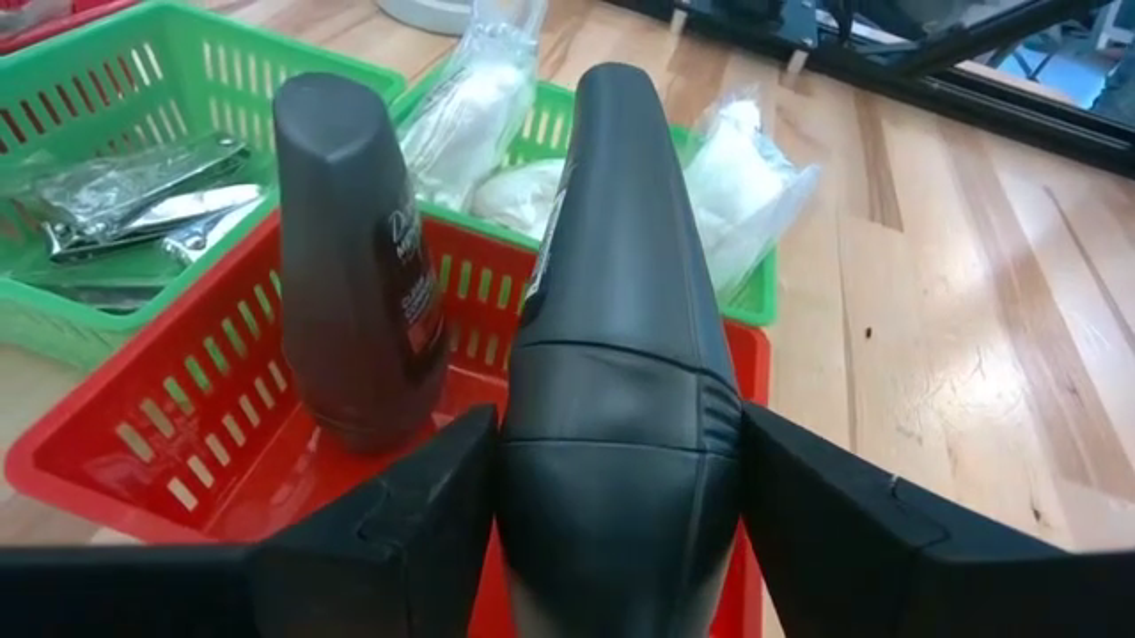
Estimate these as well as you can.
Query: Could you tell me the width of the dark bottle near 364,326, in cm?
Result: 3 centimeters
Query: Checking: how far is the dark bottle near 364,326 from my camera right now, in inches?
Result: 5 inches
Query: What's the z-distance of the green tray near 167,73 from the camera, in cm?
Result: 24 centimeters
